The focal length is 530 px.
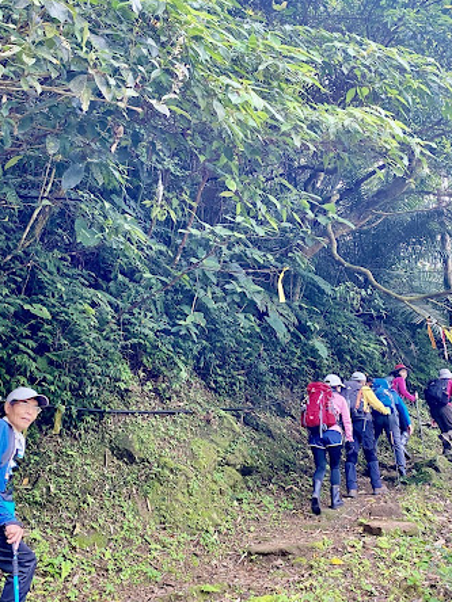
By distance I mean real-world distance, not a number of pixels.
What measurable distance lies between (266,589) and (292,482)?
3122 millimetres

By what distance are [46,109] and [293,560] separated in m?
4.54

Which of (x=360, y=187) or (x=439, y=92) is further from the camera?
(x=360, y=187)

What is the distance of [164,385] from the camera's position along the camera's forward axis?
740 cm

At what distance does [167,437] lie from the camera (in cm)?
685

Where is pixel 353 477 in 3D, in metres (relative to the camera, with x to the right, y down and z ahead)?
(1.68, 2.33, 7.07)

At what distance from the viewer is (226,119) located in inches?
176

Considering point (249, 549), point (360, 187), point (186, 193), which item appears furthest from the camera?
point (360, 187)

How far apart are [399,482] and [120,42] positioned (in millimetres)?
6763

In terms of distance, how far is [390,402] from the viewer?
8034 millimetres

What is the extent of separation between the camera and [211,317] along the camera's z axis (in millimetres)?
8642

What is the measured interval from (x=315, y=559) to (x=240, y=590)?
75 centimetres

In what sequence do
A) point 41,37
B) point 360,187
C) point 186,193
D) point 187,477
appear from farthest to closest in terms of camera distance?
1. point 360,187
2. point 186,193
3. point 187,477
4. point 41,37

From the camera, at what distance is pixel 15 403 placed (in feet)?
11.5

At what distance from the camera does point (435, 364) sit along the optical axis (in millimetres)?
12032

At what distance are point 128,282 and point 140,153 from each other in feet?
7.22

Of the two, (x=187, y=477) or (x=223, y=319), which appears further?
(x=223, y=319)

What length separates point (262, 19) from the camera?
7.87m

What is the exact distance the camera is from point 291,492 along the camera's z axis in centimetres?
712

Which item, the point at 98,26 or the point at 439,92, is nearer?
the point at 98,26

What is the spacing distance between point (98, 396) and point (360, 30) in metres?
7.49

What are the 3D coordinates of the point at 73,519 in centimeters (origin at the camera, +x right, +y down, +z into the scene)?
(-152, 218, 531)

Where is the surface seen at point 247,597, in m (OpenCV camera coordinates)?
(0.17, 2.34, 4.25)
